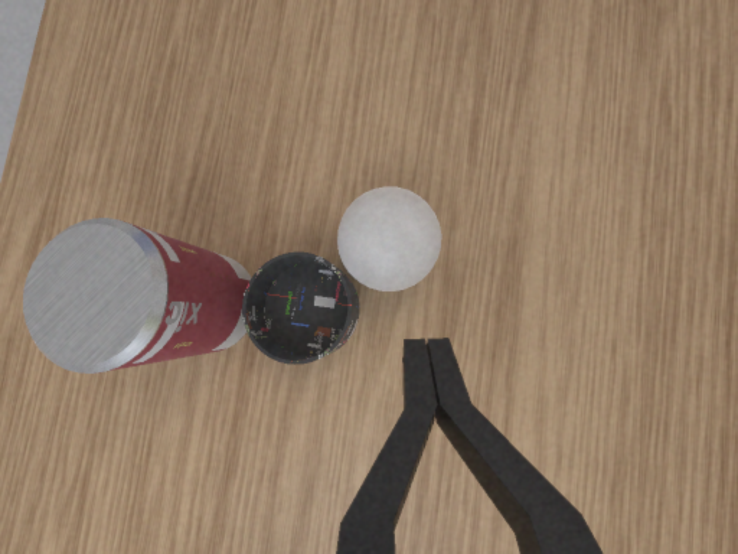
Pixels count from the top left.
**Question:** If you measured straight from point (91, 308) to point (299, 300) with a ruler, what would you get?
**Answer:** 0.122 metres.

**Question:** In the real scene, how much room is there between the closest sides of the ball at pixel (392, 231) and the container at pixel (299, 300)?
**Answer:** 0.004 metres.

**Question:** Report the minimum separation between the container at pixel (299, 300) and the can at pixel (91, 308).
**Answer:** 0.005 metres.

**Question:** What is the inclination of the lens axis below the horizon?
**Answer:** 81°.

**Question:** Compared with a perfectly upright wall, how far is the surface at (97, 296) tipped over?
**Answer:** 90°.

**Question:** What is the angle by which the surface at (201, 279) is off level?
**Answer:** 90°.

